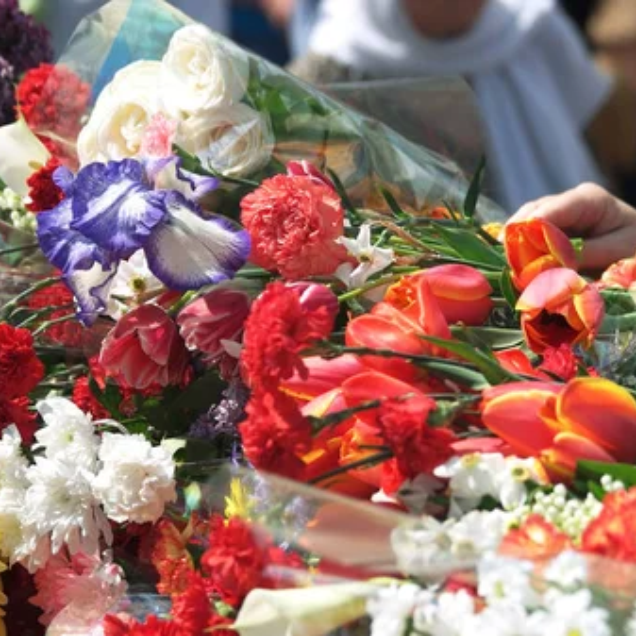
The true width of the red carnation located at [295, 227] is 6 cm.
The white carnation located at [134, 478] is approximately 5 cm in width.
A string stretched from the purple iris located at [136, 225] to the red carnation located at [295, 227] would measure 9 cm.
A grasp on the purple iris requires a jaw opening of about 12 cm.
